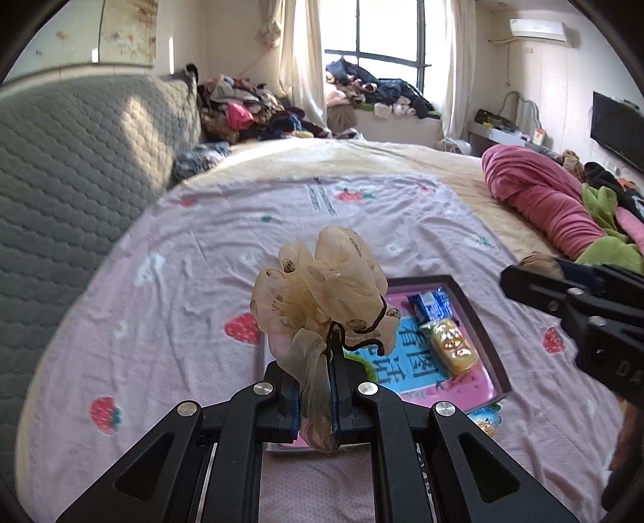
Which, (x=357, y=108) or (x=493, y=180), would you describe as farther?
(x=357, y=108)

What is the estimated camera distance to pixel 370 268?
0.354 ft

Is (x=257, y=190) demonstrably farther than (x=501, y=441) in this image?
Yes

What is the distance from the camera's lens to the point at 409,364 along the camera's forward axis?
0.967 feet

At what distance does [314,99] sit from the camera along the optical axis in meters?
1.886

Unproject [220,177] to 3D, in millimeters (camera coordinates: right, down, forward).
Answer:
(-371, -377, 845)

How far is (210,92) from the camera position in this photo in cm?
129.4

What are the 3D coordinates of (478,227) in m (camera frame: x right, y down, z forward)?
(0.424, -0.129, 0.551)

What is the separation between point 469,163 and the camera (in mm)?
1161

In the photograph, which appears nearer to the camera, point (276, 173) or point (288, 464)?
point (288, 464)

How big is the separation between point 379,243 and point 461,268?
0.175 m

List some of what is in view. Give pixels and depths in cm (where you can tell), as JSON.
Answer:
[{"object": "beige mesh hair scrunchie", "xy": [322, 290]}, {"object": "tray", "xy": [475, 328], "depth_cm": 31.3}, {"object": "yellow snack packet", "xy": [453, 352], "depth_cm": 27.5}, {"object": "blue wrapper", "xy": [432, 304], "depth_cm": 33.9}]

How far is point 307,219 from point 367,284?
0.463 metres

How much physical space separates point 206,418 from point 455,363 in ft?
0.974

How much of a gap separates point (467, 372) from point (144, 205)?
0.999 meters

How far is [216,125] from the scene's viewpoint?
1.257 metres

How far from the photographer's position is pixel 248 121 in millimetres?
1301

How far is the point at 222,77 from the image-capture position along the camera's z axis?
4.209ft
